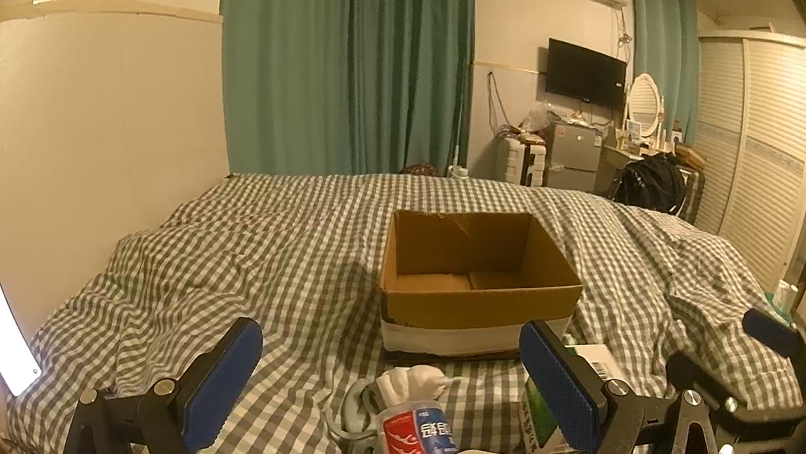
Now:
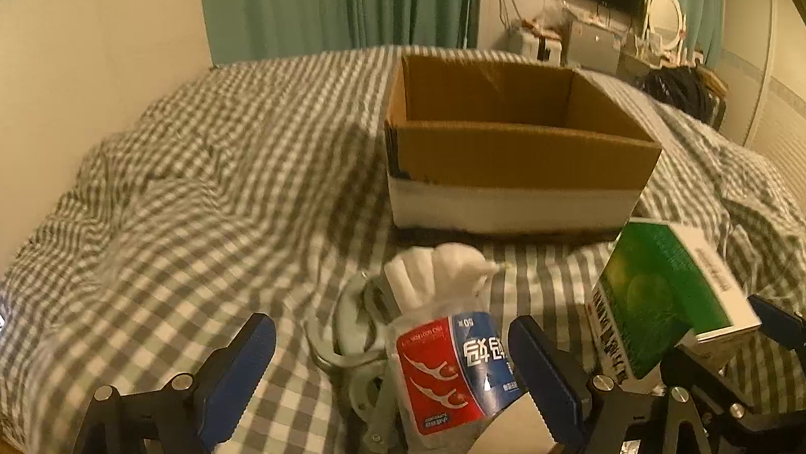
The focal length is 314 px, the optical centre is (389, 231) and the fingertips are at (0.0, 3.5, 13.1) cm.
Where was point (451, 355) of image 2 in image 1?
[414, 431]
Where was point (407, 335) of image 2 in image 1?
[389, 420]
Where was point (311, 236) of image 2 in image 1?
[326, 356]
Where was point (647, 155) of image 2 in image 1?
[575, 293]
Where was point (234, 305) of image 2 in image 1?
[279, 398]
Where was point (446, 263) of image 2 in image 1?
[416, 378]
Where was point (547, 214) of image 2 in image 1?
[493, 342]
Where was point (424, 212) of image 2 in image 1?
[405, 343]
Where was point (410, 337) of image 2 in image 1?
[391, 421]
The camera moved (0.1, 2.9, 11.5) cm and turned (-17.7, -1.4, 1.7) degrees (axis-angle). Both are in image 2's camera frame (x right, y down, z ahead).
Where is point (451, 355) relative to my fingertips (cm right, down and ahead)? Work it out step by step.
Same point in image 1: (414, 431)
Lens distortion: too large to triangulate
Depth by eye ≈ 12.9 cm
Right of the camera ≈ 2.7 cm
Down from the camera ≈ 5.5 cm
From the fingertips = (right, down, depth) - fingertips = (2.7, 5.5, 12.9) - (0.0, 3.5, 13.1) = (2.7, 2.0, -0.2) cm
Would the fingertips close on that exact spot? no
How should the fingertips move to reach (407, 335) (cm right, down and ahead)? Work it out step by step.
Same point in image 1: (389, 420)
Lens distortion: too large to triangulate
Depth by eye ≈ 14.3 cm
Right of the camera ≈ 0.8 cm
Down from the camera ≈ 5.0 cm
From the fingertips = (right, down, depth) - fingertips = (0.8, 5.0, 14.3) - (0.0, 3.5, 13.1) = (0.8, 1.5, 1.2) cm
Would the fingertips close on that exact spot? maybe
